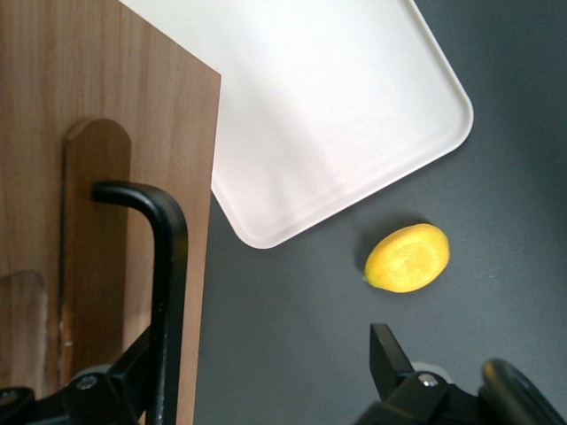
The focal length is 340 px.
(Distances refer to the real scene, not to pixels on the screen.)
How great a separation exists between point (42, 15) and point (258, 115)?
0.270 metres

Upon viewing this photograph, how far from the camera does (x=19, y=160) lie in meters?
0.105

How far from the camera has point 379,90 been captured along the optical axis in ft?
1.116

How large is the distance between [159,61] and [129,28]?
0.84 inches

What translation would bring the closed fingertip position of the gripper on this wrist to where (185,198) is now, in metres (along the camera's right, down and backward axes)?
(-0.048, -0.061, -0.036)

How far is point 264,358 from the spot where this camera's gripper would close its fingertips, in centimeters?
28.1

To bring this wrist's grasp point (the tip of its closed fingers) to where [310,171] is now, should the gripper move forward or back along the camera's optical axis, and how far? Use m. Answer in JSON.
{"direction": "forward", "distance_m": 0.210}

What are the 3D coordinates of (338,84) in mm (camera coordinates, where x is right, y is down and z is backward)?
(52, -131, -348)

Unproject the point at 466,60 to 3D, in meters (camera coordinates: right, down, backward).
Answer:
(0.169, -0.145, -0.321)

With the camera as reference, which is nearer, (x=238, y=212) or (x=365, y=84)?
(x=365, y=84)

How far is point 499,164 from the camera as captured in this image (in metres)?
0.326

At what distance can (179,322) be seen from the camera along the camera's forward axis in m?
0.123

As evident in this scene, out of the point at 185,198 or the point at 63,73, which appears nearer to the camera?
the point at 63,73

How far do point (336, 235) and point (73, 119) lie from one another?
287mm

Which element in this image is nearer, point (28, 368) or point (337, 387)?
point (28, 368)

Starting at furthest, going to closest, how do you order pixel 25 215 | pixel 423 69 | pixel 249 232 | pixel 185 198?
pixel 249 232
pixel 423 69
pixel 185 198
pixel 25 215

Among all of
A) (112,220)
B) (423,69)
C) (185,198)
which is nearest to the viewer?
(112,220)

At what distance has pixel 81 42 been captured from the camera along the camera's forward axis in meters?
0.121

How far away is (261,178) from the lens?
14.87 inches

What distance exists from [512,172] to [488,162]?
2.4 cm

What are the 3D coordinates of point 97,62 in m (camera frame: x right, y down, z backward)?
(-0.072, -0.057, -0.128)

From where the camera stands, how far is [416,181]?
13.58 inches

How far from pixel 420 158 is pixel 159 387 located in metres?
0.306

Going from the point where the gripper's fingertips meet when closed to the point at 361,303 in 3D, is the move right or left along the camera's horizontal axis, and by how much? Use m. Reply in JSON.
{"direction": "right", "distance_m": 0.090}

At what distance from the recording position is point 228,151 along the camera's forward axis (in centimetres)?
38.2

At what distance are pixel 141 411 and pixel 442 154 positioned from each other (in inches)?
12.58

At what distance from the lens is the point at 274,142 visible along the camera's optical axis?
37.0cm
